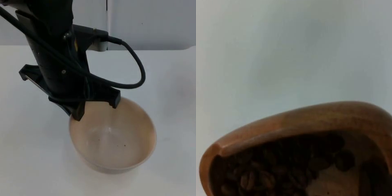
**What depth would a depth sensor at the camera report for the cup located at (325,118)? Use inches.**
4.5 in

**What depth would a depth sensor at the camera report for pixel (314,10)? Use inches.**
14.4 in

**What depth would a depth sensor at the camera report for pixel (218,183)? Use inches.**
5.1 in

**What depth would a depth sensor at the camera report for pixel (221,125)? Use inches.**
14.0 in

**What depth would a depth sensor at the camera report for pixel (352,114)? Use inches.**
4.5 in

